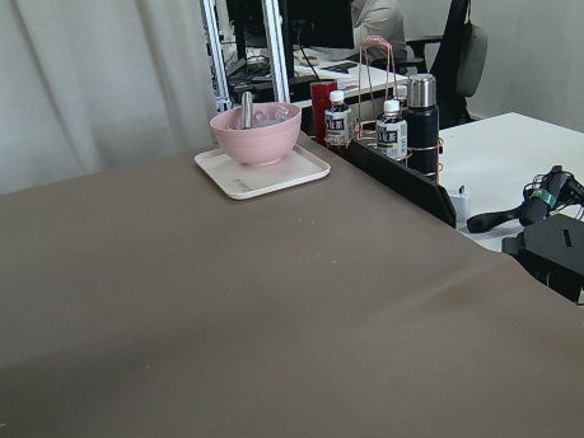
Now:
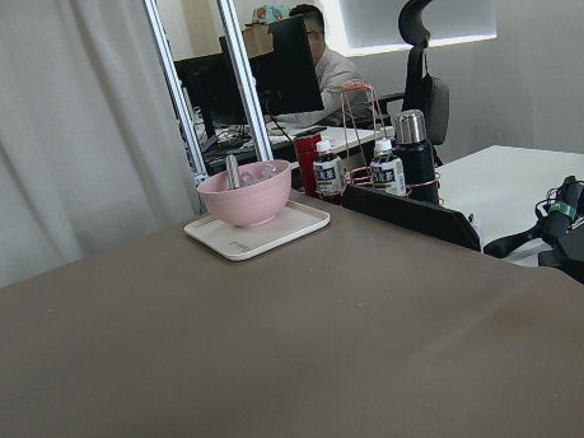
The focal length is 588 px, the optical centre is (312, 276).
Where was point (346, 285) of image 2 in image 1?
[326, 241]
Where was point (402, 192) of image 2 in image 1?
[402, 155]
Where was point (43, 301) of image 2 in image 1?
[56, 210]
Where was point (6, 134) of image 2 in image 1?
[38, 36]
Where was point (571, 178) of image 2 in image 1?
[558, 168]
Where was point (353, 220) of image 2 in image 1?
[350, 175]
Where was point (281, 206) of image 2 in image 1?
[288, 150]
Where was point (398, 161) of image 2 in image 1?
[403, 123]
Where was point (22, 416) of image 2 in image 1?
[24, 317]
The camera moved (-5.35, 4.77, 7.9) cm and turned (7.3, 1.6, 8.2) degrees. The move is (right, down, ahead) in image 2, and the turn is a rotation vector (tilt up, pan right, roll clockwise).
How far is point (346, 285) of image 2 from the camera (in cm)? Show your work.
Same point in image 1: (326, 241)
Lens distortion: small
Without the rotation = (326, 241) rotated by (-7.3, -1.6, -8.2) degrees = (310, 315)
Parallax in x = 310 - 346 = -36 px
Pixels from centre = 310 - 312 = -2 px
Depth = (focal length · move right - pixels from centre · move ahead) / parallax = (588 · (-5.35) - (-2) · 7.9) / (-36) = (-3145.8 - (-15.8)) / (-36) = -3130 / (-36) = 86.9 cm
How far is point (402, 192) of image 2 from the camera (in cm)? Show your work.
Same point in image 1: (402, 155)
Lens distortion: small
Without the rotation = (402, 155) rotated by (-7.3, -1.6, -8.2) degrees = (371, 221)
Parallax in x = 371 - 402 = -31 px
Pixels from centre = 371 - 312 = 59 px
Depth = (focal length · move right - pixels from centre · move ahead) / parallax = (588 · (-5.35) - 59 · 7.9) / (-31) = (-3145.8 - 466.1) / (-31) = -3611.9 / (-31) = 116.5 cm
